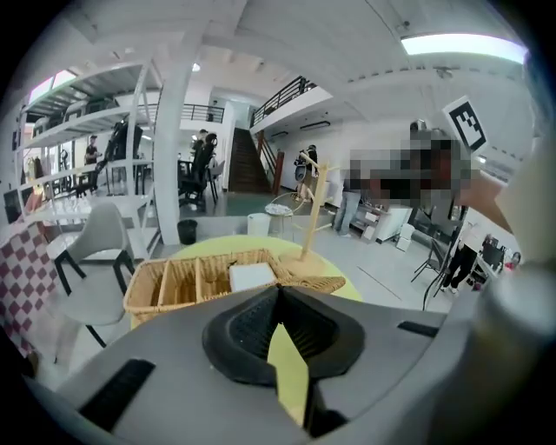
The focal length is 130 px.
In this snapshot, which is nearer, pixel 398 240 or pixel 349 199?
pixel 349 199

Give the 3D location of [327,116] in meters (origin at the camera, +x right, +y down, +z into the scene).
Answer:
(1.425, -3.079, 3.098)

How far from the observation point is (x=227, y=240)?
0.519 meters

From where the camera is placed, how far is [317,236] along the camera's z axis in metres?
2.384

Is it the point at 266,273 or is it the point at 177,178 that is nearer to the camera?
the point at 266,273

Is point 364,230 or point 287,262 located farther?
point 364,230

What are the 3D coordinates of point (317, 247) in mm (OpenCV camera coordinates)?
(627, 400, 2027)

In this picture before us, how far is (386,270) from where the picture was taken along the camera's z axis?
162.1 cm

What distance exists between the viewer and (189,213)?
5.512 feet

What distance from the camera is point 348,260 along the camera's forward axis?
1.798m

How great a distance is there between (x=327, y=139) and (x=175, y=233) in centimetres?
445.1

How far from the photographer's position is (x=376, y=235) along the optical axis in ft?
8.215

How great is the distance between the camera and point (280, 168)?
12.242 ft

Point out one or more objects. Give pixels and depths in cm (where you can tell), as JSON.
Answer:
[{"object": "box", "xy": [174, 283], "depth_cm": 23.0}, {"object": "white block", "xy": [252, 276], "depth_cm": 27.2}, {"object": "lid", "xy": [318, 283]}]

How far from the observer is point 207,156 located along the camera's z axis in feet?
5.456

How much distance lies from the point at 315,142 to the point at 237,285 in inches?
189.81

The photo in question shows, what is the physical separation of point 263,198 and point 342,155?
2.505 meters

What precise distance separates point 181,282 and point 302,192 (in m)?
3.856
